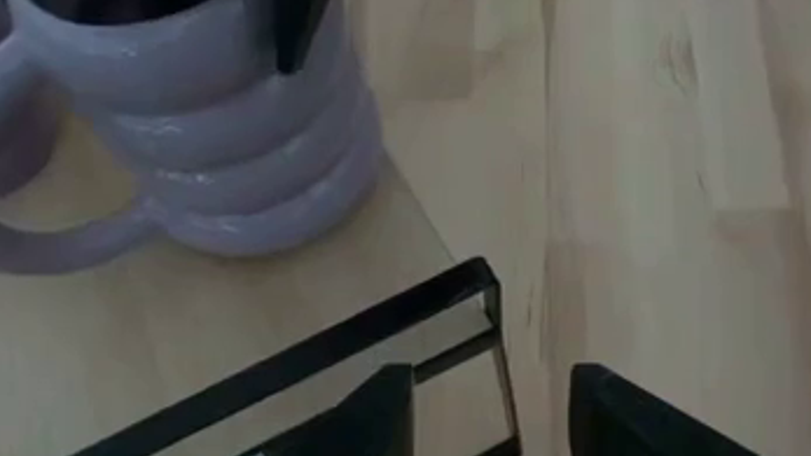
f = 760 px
### left or right: gripper position relative to the lavender mug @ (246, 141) in the image?
Right

### Would going 0.06 meters forward take the gripper's fingertips beyond the lavender mug?
No

### In the camera frame, which vertical direction should the end effector take to move away from the lavender mug: up or down?
Down

